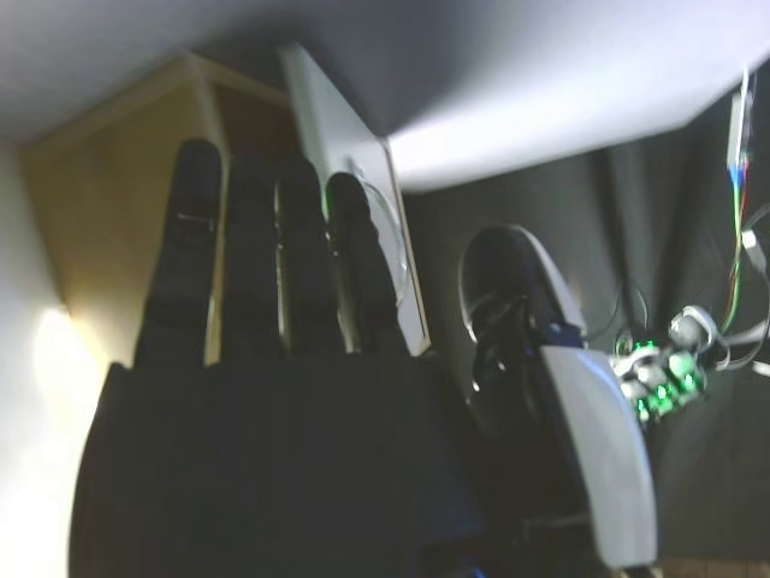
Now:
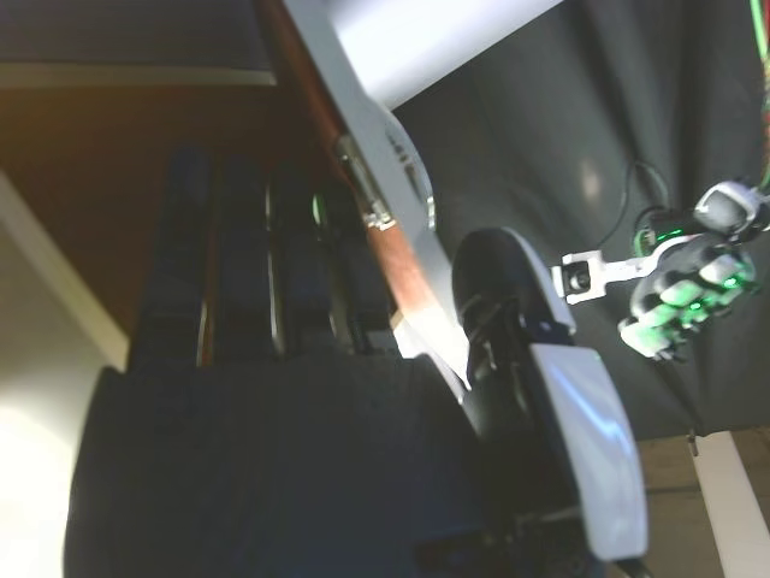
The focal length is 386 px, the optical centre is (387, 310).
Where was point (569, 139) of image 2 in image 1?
[572, 255]
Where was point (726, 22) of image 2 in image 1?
[711, 197]
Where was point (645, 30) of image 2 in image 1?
[648, 187]
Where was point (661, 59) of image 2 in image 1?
[657, 212]
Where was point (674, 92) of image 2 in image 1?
[663, 240]
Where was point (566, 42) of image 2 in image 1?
[584, 179]
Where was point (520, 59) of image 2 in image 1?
[545, 182]
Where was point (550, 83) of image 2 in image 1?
[565, 207]
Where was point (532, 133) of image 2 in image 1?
[542, 242]
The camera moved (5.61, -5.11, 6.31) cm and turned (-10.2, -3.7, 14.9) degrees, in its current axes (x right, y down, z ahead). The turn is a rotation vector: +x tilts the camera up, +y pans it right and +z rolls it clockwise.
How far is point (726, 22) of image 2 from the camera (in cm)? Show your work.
Same point in image 1: (711, 197)
Lens distortion: too large to triangulate
Depth by eye ≈ 64.5 cm
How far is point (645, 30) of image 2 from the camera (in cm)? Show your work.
Same point in image 1: (648, 187)
Lens distortion: too large to triangulate
Depth by eye ≈ 68.2 cm
